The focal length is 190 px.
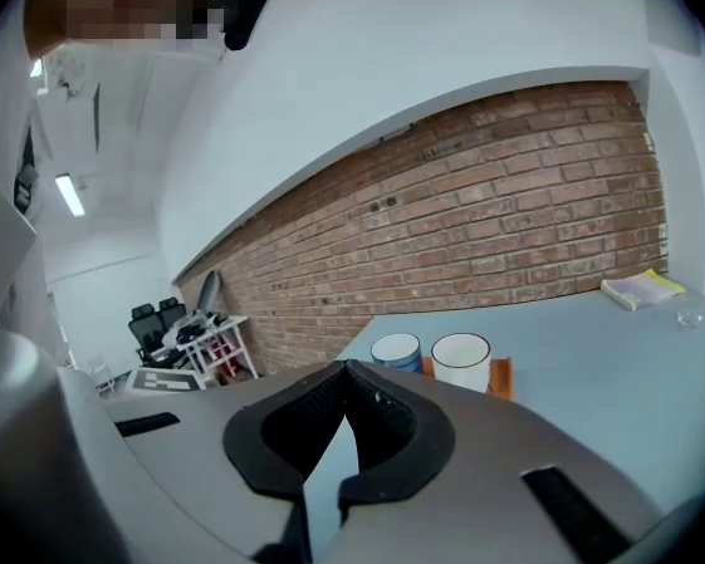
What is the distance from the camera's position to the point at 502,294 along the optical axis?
0.549 meters

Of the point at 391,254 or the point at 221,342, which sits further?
the point at 221,342

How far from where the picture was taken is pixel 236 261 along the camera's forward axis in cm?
132.3

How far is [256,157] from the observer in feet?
2.418

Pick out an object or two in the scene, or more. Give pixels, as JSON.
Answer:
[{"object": "yellow book", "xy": [641, 290]}]

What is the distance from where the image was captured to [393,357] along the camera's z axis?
265mm

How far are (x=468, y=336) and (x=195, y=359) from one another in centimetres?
240.3

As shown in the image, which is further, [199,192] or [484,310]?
[199,192]

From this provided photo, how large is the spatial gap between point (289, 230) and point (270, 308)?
0.589 m

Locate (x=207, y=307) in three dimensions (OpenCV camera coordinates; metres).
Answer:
(-1.272, 0.238, 1.427)

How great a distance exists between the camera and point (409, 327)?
64.7 cm

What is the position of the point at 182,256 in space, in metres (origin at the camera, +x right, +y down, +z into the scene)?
(-2.051, -0.280, 1.813)

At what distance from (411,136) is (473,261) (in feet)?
1.556

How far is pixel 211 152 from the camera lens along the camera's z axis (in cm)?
94.6

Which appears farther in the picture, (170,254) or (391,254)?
(170,254)

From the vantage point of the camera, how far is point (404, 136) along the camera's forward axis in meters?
0.544

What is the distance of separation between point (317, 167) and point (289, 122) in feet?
0.763

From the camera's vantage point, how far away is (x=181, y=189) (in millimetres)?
1403
